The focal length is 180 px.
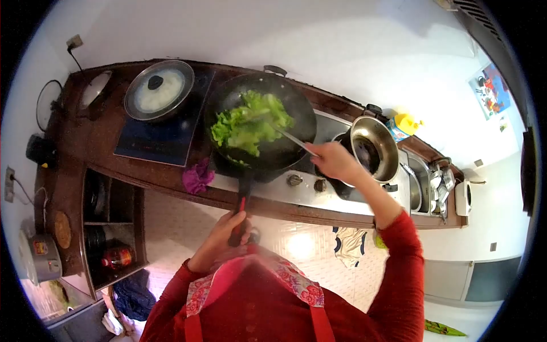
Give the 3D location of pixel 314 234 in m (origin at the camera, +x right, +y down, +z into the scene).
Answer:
(0.400, 0.538, 1.370)

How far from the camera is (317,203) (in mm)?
635

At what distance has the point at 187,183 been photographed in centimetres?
54.3

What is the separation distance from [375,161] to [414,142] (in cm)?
60.9

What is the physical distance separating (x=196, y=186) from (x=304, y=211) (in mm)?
398

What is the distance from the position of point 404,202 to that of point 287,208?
0.65 metres

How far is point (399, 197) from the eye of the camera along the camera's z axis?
2.343 ft

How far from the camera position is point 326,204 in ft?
2.07

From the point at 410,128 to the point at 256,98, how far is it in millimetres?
720

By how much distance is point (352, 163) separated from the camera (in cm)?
30.1

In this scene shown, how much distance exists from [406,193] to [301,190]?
629 mm

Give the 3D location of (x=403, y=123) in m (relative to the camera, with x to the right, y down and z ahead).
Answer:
(0.624, -0.214, 0.599)

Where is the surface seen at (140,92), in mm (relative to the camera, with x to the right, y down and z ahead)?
(-441, -272, 450)

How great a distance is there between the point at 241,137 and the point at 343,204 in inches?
18.22

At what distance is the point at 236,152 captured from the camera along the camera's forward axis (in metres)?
0.54

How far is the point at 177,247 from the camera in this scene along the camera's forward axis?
1165mm

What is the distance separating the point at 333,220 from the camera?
25.79 inches

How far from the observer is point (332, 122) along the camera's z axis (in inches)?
30.19
